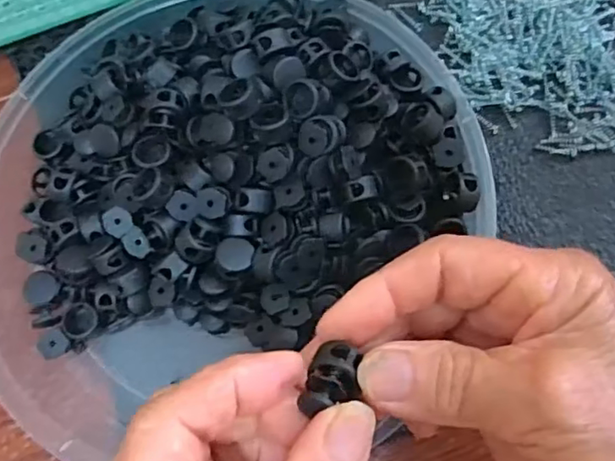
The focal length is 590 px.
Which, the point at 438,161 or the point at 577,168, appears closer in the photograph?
the point at 438,161

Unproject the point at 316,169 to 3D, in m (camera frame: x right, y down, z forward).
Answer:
(0.004, -0.025, 0.240)

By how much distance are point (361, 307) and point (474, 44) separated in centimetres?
17.6

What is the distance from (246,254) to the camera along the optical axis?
255 mm

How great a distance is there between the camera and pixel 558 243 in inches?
10.77

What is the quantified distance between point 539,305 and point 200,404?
0.101 metres

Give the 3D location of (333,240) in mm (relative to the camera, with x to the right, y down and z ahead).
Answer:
(11, 4, 253)

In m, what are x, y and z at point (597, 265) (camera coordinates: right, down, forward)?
(0.090, 0.011, 0.180)

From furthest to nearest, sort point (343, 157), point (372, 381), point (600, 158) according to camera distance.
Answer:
point (600, 158), point (343, 157), point (372, 381)

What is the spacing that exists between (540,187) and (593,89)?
5.8 cm

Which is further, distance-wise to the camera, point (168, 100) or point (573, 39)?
point (573, 39)

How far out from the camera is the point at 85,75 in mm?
307

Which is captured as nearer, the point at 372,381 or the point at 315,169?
the point at 372,381

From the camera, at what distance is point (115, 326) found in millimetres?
287

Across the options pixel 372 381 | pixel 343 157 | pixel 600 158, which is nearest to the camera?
pixel 372 381

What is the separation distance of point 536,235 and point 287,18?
15.6 centimetres

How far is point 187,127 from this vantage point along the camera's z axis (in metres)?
0.265

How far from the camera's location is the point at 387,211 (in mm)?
252

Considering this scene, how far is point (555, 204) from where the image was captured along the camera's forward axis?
0.279 meters

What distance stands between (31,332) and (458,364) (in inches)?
7.91

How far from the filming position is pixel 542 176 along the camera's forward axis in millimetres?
283

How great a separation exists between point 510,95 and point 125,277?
205 mm

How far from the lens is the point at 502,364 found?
0.175m
